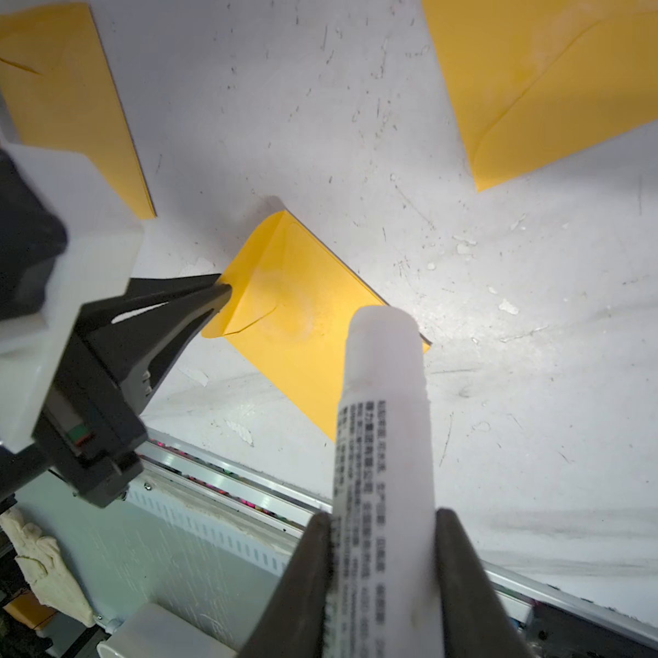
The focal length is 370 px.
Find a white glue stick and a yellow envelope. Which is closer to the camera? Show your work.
White glue stick: pixel (384, 593), depth ≈ 6.9 cm
Yellow envelope: pixel (559, 72), depth ≈ 14.4 cm
Depths: 6.9 < 14.4
Answer: white glue stick
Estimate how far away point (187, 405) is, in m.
0.320
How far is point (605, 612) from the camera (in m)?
0.256
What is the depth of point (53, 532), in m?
0.590
